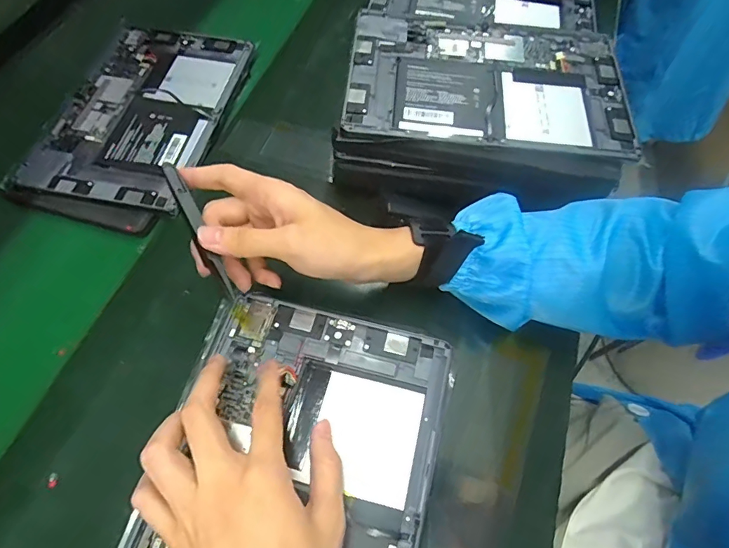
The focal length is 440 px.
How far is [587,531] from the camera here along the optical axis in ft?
1.207

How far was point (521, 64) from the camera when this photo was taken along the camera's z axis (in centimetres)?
41.5

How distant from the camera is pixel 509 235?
31.8 cm

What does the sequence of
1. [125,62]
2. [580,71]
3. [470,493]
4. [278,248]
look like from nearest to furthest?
1. [278,248]
2. [470,493]
3. [580,71]
4. [125,62]

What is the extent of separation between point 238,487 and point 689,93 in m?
1.194

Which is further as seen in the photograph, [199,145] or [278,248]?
[199,145]

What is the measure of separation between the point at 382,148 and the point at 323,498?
268 millimetres

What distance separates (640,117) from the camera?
1.002 meters

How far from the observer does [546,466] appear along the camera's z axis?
1.115 feet

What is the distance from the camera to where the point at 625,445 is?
0.404m

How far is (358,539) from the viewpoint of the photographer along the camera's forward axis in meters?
0.271

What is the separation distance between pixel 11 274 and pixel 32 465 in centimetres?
20.0

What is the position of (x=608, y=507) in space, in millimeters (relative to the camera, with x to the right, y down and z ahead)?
(210, 200, 375)

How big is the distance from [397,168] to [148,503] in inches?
11.76

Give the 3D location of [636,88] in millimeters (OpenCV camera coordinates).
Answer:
(584, -398, 919)

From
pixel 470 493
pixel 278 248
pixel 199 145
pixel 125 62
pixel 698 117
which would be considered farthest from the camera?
pixel 698 117

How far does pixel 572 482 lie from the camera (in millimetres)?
402

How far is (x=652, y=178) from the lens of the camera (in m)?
1.525

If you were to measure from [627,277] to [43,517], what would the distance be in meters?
0.460

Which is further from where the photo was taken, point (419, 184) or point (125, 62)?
point (125, 62)

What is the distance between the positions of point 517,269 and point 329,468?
186 millimetres

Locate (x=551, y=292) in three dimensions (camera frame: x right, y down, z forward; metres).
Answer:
(0.143, 0.014, 0.333)

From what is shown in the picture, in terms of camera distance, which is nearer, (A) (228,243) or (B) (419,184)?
(A) (228,243)
